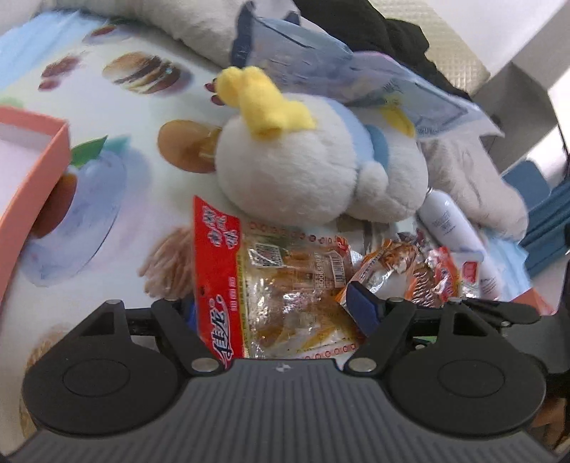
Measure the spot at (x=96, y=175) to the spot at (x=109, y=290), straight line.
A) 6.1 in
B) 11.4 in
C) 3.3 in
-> C) 3.3 in
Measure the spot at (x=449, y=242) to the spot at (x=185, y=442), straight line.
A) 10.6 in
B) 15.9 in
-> B) 15.9 in
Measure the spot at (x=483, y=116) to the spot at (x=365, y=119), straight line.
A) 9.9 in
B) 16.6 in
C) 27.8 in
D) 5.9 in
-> D) 5.9 in
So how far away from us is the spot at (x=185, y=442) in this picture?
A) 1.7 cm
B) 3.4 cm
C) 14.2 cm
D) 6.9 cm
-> B) 3.4 cm
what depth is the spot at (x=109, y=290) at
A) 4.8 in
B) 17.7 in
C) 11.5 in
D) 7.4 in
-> A) 4.8 in
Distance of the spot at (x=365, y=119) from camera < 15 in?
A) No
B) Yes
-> B) Yes
